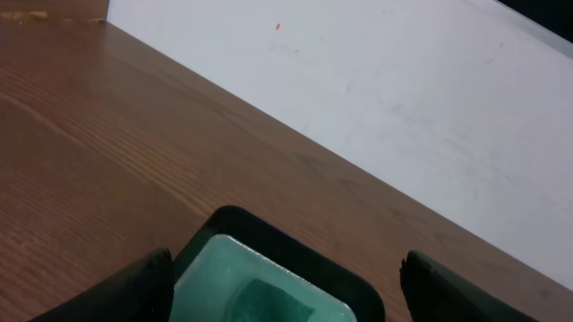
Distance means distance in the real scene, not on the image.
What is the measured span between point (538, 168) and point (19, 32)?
36.00 inches

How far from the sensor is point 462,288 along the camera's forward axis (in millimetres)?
67

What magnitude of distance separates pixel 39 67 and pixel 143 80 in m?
0.14

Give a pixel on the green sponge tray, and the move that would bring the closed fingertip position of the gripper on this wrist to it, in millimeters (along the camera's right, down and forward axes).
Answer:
[219,263], offset (-64, 63, 178)

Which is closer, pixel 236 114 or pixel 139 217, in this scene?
pixel 139 217

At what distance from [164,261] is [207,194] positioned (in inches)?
10.52

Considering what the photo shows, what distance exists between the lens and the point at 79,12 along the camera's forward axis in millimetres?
559

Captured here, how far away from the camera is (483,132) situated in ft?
1.77

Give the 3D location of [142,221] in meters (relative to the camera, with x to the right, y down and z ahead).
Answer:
(-0.141, 0.058, 0.280)

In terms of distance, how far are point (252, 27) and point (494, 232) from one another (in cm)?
65.8

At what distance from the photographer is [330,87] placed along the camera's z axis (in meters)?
0.57

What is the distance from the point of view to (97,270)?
8.90 inches

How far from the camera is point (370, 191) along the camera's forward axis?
0.56 meters

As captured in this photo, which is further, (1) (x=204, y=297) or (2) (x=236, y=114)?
(2) (x=236, y=114)

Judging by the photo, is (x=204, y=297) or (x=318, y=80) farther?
(x=318, y=80)

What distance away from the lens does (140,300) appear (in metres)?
0.07

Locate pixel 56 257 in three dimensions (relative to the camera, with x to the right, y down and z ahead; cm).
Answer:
(-17.8, 7.4, 22.1)

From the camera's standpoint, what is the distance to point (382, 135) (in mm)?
585
